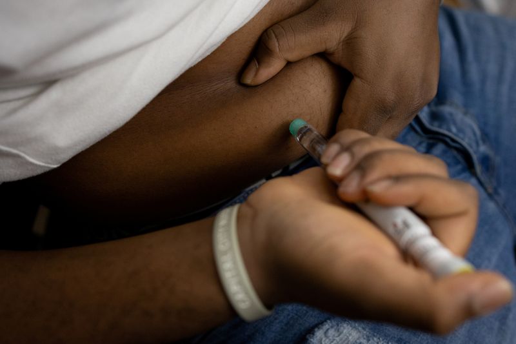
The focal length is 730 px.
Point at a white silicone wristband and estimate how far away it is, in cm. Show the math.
Pixel: (235, 268)
Endpoints: (219, 212), (250, 321)
Size in pixels = √((250 − 219)² + (321 − 212)²) = 113 px
Physical size ≈ 6.8 cm
Depth = focal length × physical size / size in pixels = 730 × 6.8 / 113 = 43.9 cm
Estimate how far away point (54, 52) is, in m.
0.45
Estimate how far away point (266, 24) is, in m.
0.54
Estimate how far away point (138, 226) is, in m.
0.61
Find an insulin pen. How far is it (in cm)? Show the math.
Pixel: (393, 218)
Endpoints: (290, 124), (458, 272)
Size in pixels = √((458 − 290)² + (272 − 124)²) = 224 px
Physical size ≈ 12.6 cm
Depth = focal length × physical size / size in pixels = 730 × 12.6 / 224 = 41.1 cm
